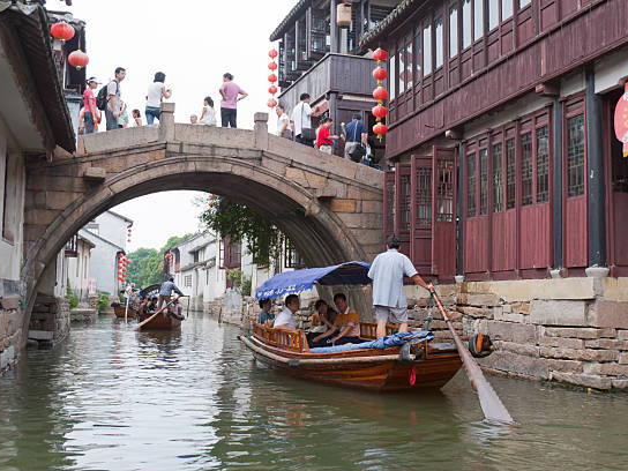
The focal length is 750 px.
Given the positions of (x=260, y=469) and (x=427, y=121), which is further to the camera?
(x=427, y=121)

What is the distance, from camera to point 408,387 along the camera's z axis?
339 inches

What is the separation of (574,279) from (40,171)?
9.01 meters

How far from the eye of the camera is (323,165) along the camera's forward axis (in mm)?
14749

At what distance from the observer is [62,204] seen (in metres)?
13.1

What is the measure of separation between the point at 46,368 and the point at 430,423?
7.14 metres

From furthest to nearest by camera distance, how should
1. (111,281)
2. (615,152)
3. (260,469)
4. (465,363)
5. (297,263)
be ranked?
(111,281) → (297,263) → (615,152) → (465,363) → (260,469)

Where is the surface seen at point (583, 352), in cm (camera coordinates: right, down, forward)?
(324, 141, 894)

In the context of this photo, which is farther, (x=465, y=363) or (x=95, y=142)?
(x=95, y=142)

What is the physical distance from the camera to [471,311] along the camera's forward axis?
1172cm

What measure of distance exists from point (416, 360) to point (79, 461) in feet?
12.8

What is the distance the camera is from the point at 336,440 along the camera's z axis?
6.20 m

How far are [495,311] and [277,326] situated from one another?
3.25m

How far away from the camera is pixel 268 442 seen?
240 inches

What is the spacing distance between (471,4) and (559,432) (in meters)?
7.94

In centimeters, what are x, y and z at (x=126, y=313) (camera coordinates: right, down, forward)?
(-781, 324, 3130)

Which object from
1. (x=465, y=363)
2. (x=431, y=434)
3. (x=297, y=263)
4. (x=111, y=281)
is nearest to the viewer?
(x=431, y=434)

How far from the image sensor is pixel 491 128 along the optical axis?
1158 centimetres

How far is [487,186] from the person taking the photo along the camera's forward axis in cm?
1155

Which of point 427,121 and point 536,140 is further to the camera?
point 427,121

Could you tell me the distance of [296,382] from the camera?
10286 mm

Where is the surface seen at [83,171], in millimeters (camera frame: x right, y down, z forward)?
(-4065, -1131, 13283)

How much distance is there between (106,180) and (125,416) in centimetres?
688
